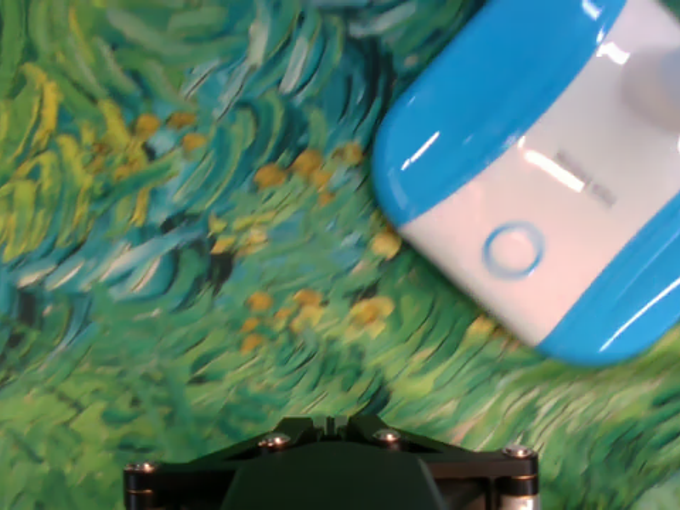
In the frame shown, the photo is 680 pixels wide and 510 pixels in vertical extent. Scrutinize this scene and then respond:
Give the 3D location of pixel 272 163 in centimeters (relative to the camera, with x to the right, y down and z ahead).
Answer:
(-3.4, -4.7, 32.7)

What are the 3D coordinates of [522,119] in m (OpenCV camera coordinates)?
(0.084, -0.062, 0.298)

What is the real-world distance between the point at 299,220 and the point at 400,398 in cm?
10.9

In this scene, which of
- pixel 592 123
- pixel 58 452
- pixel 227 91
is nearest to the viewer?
pixel 592 123

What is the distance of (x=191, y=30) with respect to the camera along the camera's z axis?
1.049 ft

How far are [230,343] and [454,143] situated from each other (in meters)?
0.154

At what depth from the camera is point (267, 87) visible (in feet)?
1.057

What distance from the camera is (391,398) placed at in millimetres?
340

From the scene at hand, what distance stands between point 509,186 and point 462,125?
36mm

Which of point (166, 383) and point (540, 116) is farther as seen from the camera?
point (166, 383)

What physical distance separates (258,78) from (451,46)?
95mm

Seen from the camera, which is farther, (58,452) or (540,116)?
(58,452)

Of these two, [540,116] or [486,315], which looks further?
[486,315]

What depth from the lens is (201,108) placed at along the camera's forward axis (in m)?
0.324

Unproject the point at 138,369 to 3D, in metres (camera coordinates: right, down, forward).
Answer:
(-0.108, 0.061, 0.341)

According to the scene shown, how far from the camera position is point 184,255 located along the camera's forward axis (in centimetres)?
33.3

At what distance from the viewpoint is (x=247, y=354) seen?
339 mm

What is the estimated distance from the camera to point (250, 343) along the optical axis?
0.338 meters

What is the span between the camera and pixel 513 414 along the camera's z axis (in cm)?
34.0

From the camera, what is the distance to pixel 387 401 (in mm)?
340

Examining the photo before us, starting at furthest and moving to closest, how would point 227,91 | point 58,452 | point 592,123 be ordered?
point 58,452 > point 227,91 > point 592,123

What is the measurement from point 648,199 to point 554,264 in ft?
0.168

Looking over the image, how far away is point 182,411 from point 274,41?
0.198 m
